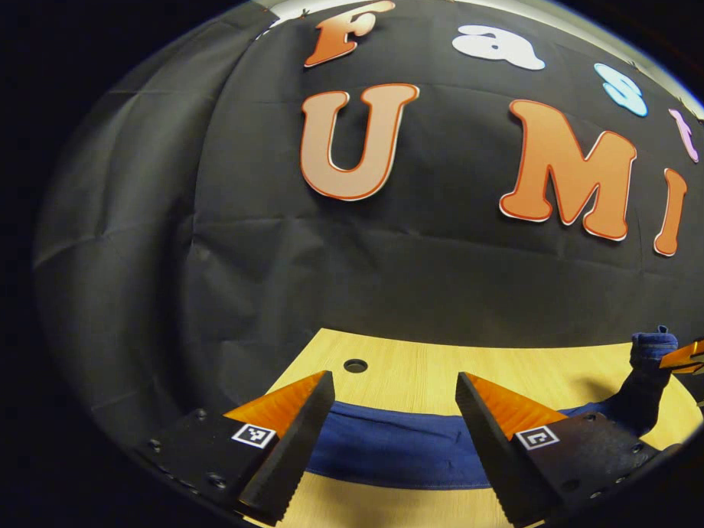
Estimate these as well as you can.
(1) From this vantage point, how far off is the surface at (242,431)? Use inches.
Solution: 2.7 inches
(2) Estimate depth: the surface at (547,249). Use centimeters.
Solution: 42.1 centimeters
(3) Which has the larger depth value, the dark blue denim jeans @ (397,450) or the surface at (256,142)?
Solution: the surface at (256,142)
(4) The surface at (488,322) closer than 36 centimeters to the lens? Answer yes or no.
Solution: no
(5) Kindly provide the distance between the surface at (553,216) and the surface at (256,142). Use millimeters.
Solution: 734 millimeters
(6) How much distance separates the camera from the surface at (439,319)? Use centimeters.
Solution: 58.3 centimeters
